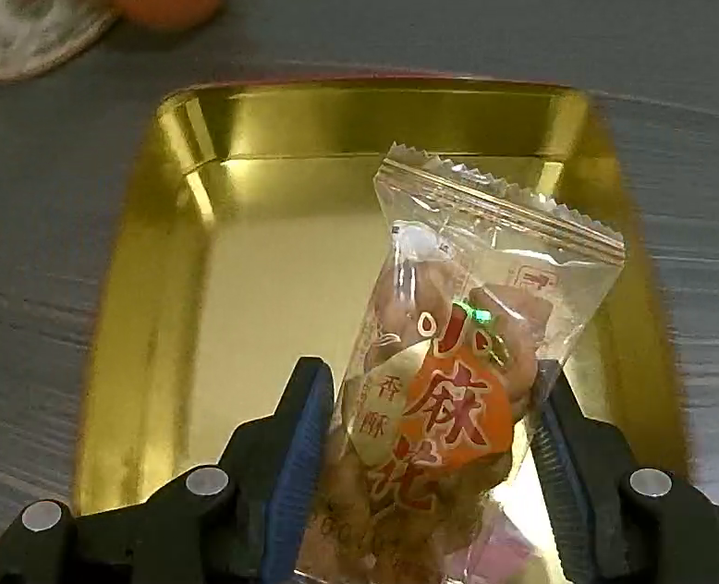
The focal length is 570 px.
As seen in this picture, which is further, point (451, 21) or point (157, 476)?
point (451, 21)

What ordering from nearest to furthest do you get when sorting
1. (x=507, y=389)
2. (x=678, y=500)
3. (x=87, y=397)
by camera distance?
(x=678, y=500), (x=507, y=389), (x=87, y=397)

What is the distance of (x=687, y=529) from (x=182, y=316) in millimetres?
196

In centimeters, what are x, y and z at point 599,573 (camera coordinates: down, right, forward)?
(3.9, 3.1, 6.6)

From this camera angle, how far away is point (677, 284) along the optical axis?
222 millimetres

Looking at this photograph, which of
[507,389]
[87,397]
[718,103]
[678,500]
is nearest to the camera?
[678,500]

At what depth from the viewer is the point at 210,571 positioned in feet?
0.23

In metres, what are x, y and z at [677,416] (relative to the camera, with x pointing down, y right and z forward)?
(0.039, 0.092, 0.147)

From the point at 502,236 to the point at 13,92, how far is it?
0.32 metres

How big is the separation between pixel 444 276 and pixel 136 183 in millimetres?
133

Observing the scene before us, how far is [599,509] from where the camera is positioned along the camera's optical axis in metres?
0.07

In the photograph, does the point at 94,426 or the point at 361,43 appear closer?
the point at 94,426

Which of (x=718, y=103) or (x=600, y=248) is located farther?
(x=718, y=103)

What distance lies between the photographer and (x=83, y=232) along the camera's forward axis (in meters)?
0.25

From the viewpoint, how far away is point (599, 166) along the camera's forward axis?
0.20 m

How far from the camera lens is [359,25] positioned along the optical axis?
0.30 m

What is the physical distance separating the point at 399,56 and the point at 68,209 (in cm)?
18.9

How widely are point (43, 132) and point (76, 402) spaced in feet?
0.52

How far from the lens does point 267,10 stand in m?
0.31

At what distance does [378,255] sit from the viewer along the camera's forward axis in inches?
9.06

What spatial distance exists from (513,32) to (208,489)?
299mm

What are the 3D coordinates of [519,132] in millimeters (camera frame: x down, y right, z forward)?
(-68, 68, 230)

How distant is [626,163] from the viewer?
25.1 cm
